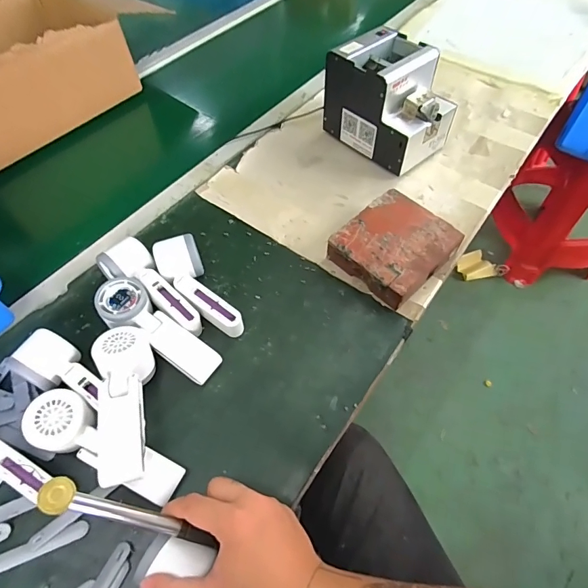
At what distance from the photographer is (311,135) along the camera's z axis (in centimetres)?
72.8

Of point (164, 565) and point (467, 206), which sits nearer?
point (164, 565)

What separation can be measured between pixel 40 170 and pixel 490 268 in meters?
1.379

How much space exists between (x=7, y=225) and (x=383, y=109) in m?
0.680

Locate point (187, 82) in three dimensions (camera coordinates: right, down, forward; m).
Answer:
(-0.425, -0.843, 1.581)

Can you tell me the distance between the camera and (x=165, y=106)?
2.883 ft

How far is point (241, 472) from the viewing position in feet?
1.398

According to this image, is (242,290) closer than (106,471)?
No

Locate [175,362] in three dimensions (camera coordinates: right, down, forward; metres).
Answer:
(-0.140, 0.082, 0.471)

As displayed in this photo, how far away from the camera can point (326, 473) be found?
0.499 metres

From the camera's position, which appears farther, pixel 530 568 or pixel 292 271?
pixel 530 568

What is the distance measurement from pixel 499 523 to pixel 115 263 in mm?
1122

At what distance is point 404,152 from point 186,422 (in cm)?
49.7

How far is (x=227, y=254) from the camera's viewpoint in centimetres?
58.8

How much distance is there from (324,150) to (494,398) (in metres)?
0.930

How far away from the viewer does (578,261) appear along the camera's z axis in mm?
1262

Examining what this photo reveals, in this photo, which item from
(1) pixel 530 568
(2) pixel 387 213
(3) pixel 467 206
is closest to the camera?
(2) pixel 387 213

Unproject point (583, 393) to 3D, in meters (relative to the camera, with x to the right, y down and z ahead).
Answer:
(0.885, 0.303, 1.214)

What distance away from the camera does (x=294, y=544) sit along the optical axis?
0.332 m

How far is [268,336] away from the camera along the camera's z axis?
51.2cm

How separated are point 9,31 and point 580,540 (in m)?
1.757

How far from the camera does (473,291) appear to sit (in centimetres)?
141.7

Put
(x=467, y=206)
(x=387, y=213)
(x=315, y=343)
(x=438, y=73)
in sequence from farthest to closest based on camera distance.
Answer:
1. (x=438, y=73)
2. (x=467, y=206)
3. (x=387, y=213)
4. (x=315, y=343)
